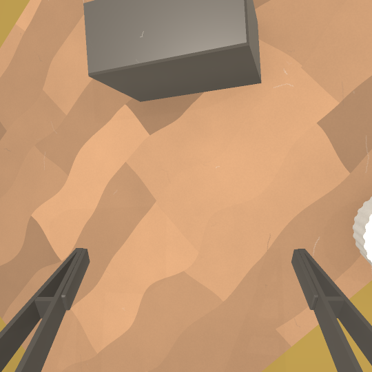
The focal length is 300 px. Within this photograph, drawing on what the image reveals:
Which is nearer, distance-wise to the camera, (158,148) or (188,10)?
(188,10)

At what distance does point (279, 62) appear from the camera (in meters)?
0.145

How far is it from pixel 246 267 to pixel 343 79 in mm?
100

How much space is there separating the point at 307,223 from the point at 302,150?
35mm

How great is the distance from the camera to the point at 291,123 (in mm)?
144

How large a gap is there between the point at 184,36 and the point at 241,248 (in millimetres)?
100

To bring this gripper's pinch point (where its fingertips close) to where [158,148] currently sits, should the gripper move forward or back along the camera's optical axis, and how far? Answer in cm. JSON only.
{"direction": "forward", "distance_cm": 3.8}

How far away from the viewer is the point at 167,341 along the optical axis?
169 mm

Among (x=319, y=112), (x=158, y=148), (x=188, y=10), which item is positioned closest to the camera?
(x=188, y=10)

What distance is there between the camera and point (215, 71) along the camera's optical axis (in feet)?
0.419

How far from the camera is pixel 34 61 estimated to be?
19.3 centimetres

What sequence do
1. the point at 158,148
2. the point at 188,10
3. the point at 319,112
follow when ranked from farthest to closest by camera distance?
the point at 158,148 → the point at 319,112 → the point at 188,10

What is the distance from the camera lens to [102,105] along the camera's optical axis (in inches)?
7.00

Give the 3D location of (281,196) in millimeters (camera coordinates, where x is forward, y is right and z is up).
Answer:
(146, 47, -5)

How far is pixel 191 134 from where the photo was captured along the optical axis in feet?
0.526

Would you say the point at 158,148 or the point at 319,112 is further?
the point at 158,148

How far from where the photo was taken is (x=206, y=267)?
16.0 centimetres

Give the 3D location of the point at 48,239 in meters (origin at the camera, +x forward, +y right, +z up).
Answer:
(0.194, -0.085, -0.033)

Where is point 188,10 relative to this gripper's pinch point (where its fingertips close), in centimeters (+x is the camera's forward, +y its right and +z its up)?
(-1.9, -0.1, 9.3)

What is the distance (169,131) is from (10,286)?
5.82 inches

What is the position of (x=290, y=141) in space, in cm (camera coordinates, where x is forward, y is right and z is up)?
(14.4, 5.0, 2.1)

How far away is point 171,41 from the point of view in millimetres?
113

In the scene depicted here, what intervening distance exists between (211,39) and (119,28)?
3.8 cm

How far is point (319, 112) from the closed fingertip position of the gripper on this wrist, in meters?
0.088

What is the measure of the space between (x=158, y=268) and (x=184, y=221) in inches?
1.21
